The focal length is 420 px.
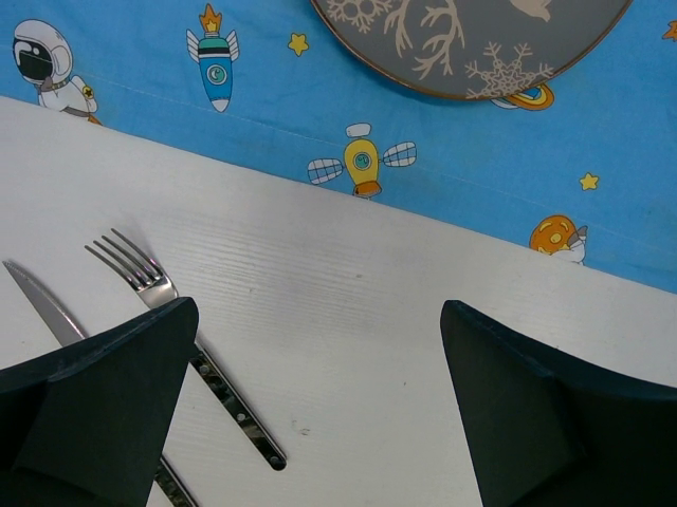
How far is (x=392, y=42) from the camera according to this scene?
23.7cm

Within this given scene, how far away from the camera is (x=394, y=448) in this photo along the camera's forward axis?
32.5 centimetres

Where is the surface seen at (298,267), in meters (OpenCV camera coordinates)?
(-0.024, 0.005, 0.281)

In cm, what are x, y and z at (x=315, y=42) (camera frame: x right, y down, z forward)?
(-1.1, -13.0, 24.5)

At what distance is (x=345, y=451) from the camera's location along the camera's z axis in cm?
32.2

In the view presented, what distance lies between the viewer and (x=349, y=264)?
283 mm

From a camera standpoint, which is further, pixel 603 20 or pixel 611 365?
pixel 611 365

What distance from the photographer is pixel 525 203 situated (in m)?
0.281

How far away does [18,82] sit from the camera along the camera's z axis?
0.239 m

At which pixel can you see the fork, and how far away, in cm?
(143, 277), 27.4 cm

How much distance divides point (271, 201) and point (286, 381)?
0.132 meters

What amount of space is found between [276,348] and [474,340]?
0.662ft

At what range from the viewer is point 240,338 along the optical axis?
0.292m

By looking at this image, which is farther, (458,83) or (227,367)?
(227,367)

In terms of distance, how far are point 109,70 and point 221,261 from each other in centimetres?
13.1

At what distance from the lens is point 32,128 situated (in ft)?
0.809

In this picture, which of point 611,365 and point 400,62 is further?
point 611,365

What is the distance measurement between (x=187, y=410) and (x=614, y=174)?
1.133ft
